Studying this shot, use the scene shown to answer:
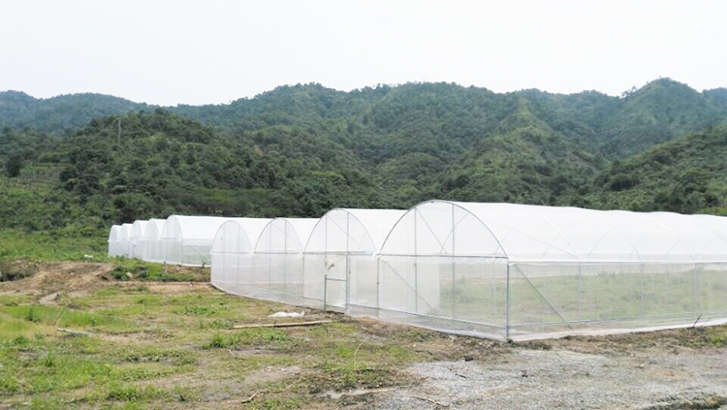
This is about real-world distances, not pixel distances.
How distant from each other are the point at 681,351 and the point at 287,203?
55446 mm

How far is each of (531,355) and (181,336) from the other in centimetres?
875

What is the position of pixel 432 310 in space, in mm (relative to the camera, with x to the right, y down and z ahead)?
(1954, 2978, 17844)

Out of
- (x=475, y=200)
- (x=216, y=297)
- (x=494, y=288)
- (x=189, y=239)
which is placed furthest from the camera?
(x=475, y=200)

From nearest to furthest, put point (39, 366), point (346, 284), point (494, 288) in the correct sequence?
point (39, 366) < point (494, 288) < point (346, 284)

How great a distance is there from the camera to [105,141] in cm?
7188

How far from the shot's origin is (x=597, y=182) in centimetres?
6172

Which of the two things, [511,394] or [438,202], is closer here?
[511,394]

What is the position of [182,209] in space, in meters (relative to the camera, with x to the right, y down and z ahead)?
(-18.25, 0.49, 63.91)

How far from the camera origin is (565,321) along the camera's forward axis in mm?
16203

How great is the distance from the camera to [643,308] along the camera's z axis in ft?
59.7

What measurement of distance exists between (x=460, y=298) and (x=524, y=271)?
6.43 ft

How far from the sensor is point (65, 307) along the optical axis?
2188cm

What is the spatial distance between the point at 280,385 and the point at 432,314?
775 centimetres

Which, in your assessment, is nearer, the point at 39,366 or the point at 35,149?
the point at 39,366

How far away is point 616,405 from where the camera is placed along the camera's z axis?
32.2ft

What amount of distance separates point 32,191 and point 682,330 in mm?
60278

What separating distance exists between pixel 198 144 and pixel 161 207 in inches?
568

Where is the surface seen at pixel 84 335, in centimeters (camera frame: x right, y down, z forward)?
(-698, 328, 1585)

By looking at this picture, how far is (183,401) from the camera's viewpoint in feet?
32.0

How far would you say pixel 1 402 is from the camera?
31.1 ft

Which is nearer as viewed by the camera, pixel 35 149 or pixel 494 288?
pixel 494 288

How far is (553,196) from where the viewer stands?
66.0 meters
